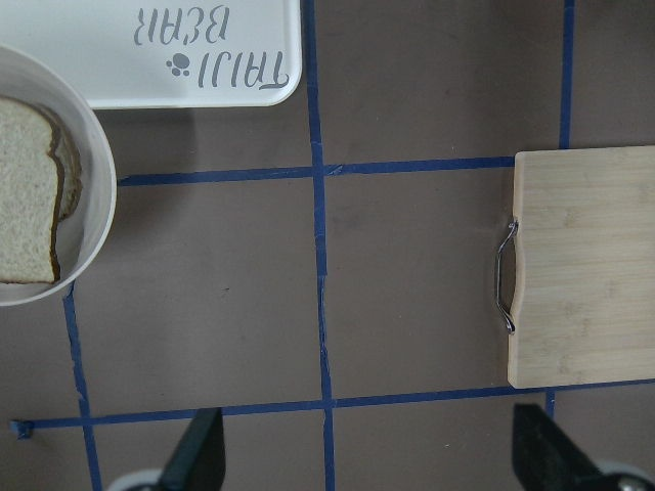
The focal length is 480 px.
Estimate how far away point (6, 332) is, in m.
0.454
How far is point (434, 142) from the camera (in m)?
0.447
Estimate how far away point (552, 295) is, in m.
0.468
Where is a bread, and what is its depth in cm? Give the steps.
Position in the image: (31, 166)
Edges: (31, 107), (31, 281)
Size in the image = 281 − 107 = 174 px
Physical size ≈ 12.6 cm
Distance = focal length × physical size / size in the image = 480 × 12.6 / 174 = 34.8 cm
